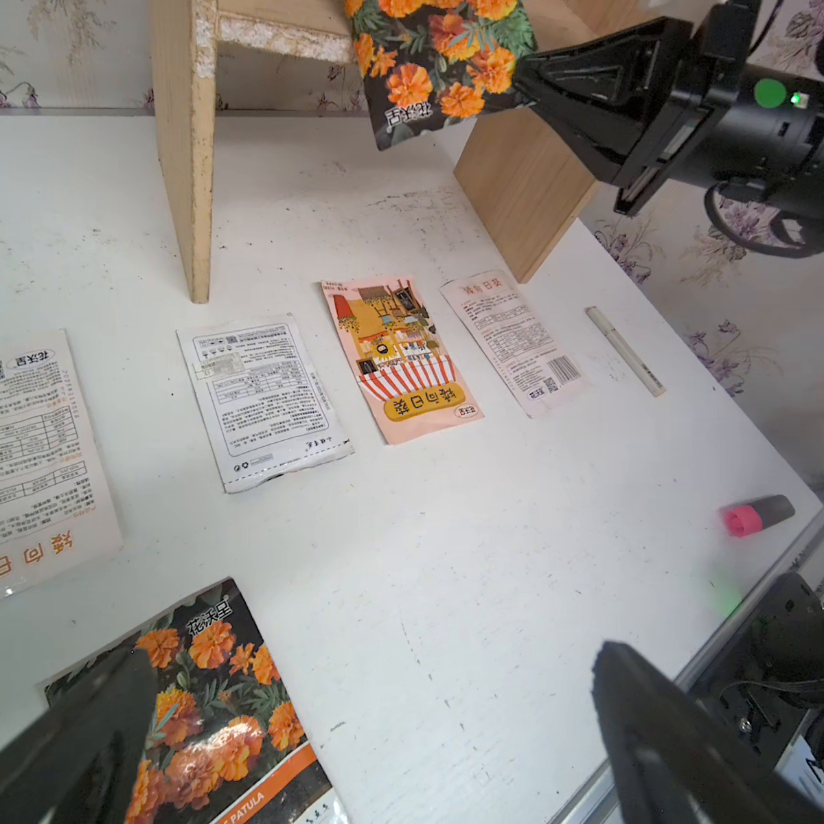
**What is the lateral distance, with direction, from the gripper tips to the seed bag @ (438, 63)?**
3.6 cm to the right

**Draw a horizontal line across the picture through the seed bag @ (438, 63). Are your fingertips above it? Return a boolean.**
false

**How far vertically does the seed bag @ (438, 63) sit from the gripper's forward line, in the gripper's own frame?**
13.2 cm up

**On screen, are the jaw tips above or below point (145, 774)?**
above

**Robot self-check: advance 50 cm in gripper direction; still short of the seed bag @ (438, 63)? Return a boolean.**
false

